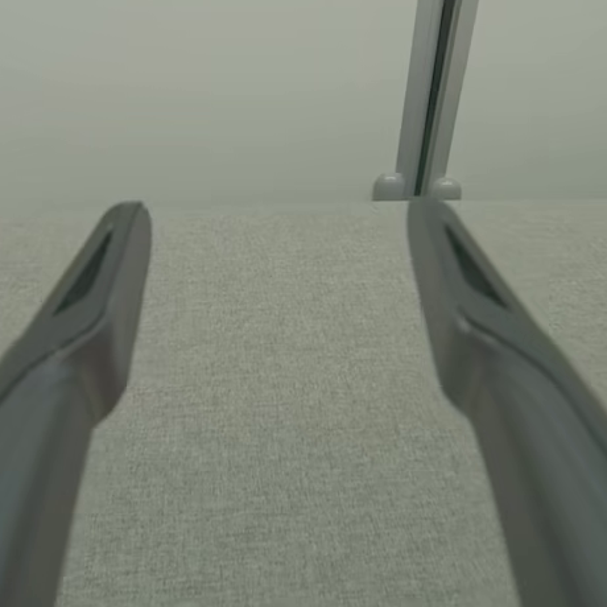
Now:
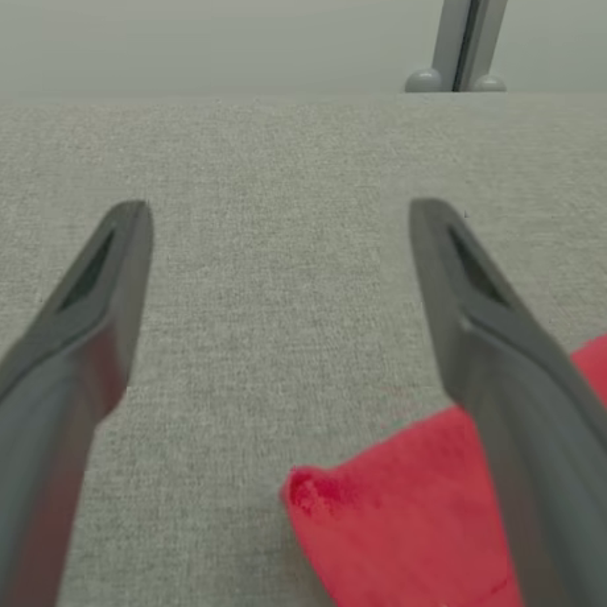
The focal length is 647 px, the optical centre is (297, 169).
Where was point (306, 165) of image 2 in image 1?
[274, 267]
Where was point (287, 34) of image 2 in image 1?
[268, 145]
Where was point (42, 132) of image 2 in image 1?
[69, 241]
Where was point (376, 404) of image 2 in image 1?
[314, 440]
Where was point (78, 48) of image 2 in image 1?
[87, 157]
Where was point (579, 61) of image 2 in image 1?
[524, 164]
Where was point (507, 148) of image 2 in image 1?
hidden
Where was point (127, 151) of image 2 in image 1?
hidden
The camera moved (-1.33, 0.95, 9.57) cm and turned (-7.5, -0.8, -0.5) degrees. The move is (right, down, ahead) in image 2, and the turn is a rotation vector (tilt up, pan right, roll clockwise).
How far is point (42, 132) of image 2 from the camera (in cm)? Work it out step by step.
Match in image 1: (69, 241)
Lens distortion: small
Without the rotation = (69, 241) rotated by (7.5, 0.8, 0.5) degrees = (80, 154)
Parallax in x = 80 - 42 = 38 px
Pixels from centre = 80 - 297 = -217 px
Depth = (focal length * move right - pixels from centre * move ahead) / parallax = (647 * (-1.33) - (-217) * 9.57) / 38 = (-860.51 - (-2076.69)) / 38 = 1216.18 / 38 = 32.0 cm
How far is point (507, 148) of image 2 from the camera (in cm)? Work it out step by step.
Match in image 1: hidden, so can't triangulate
Depth by eye ~ 32.6 cm
